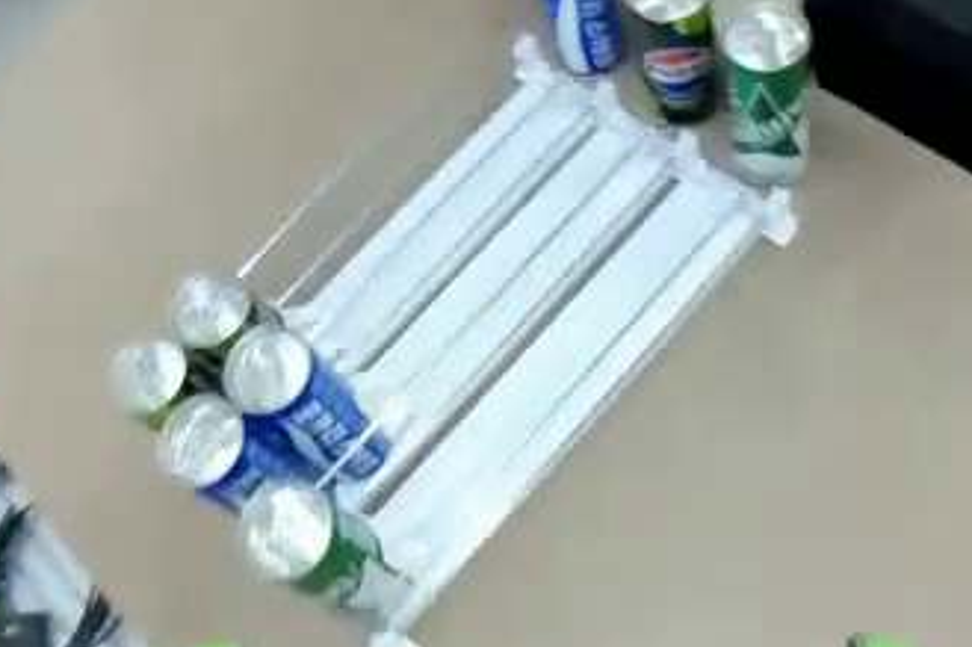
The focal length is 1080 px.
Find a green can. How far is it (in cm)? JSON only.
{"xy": [766, 42], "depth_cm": 60.4}
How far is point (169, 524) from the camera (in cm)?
69.5
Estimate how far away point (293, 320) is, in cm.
73.3
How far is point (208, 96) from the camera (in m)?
0.850
